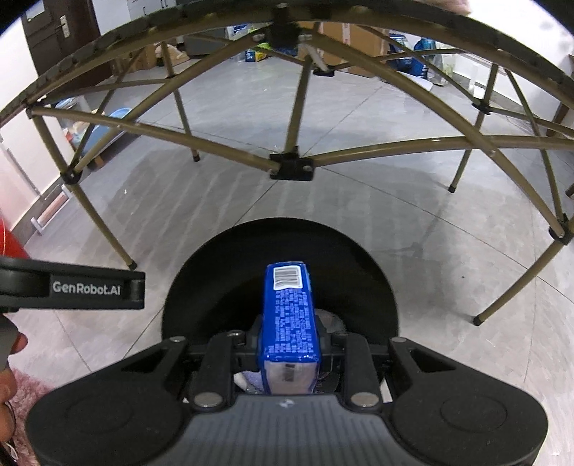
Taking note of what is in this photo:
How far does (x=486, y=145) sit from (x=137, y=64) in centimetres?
321.9

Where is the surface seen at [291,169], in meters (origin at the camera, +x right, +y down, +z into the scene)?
(0.003, -0.097, 0.279)

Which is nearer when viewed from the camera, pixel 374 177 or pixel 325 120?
pixel 374 177

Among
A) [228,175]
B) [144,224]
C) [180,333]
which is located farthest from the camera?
[228,175]

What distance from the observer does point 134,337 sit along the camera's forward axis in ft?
1.641

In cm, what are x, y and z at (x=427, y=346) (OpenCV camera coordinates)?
(28.0, 17.7, 46.8)

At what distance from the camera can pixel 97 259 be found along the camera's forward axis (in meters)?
0.620

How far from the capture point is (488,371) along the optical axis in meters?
0.418

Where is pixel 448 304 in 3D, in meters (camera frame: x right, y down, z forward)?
(0.356, 0.101, 0.512)

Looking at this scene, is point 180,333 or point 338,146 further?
point 338,146

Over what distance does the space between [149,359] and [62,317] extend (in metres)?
0.739

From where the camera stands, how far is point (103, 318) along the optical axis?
0.524m

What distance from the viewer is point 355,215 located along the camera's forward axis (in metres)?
0.658

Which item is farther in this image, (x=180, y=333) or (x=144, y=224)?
(x=144, y=224)

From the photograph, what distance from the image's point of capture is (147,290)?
1.852 ft

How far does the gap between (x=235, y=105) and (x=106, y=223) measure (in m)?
0.778

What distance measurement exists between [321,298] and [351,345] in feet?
1.039

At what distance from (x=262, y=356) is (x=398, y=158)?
0.875m

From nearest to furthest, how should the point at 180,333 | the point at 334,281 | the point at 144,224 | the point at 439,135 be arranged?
the point at 180,333 < the point at 334,281 < the point at 144,224 < the point at 439,135

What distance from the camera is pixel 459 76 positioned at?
1.301 meters

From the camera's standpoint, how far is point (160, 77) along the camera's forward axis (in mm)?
1626

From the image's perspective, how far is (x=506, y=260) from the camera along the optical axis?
0.560m

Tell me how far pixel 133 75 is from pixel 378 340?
122.60 inches
